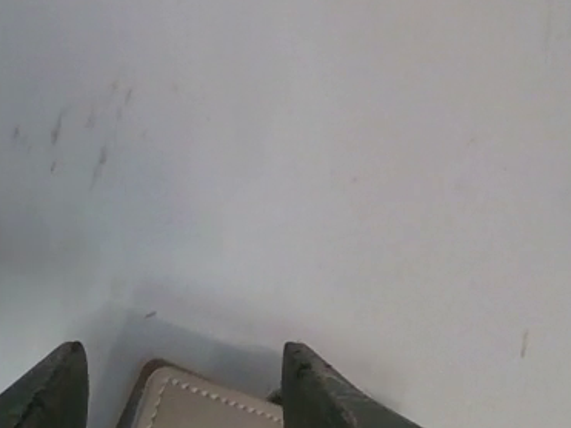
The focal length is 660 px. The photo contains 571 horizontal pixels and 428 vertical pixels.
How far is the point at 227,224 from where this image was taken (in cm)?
19.1

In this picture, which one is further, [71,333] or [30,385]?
[71,333]

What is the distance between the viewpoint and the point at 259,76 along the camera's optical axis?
0.649ft

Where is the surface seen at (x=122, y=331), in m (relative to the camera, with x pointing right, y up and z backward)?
(-0.044, -0.032, -0.173)

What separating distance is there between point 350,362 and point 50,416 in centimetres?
13.2

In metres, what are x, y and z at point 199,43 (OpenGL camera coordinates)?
(-0.025, 0.047, -0.187)

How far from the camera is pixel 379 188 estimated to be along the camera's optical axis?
22.3 centimetres

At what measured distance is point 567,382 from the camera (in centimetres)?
27.6

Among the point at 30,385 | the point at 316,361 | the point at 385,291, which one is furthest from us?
the point at 385,291

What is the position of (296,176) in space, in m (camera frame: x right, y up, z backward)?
(0.003, 0.011, -0.205)

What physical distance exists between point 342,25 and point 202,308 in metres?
0.098

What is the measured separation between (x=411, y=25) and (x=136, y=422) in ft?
0.509

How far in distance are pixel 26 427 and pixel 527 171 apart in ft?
0.716

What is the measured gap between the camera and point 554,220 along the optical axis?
27.0 cm

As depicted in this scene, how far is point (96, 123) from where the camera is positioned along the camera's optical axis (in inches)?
6.70

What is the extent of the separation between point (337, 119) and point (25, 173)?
9.8 cm

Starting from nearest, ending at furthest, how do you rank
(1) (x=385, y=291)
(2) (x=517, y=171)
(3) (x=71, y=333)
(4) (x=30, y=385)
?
1. (4) (x=30, y=385)
2. (3) (x=71, y=333)
3. (1) (x=385, y=291)
4. (2) (x=517, y=171)

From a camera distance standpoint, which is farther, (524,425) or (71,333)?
(524,425)

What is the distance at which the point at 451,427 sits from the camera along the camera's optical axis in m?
0.241

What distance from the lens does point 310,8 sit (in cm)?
20.8

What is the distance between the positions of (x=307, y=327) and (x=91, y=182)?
0.265ft

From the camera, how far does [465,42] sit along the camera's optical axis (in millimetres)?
244
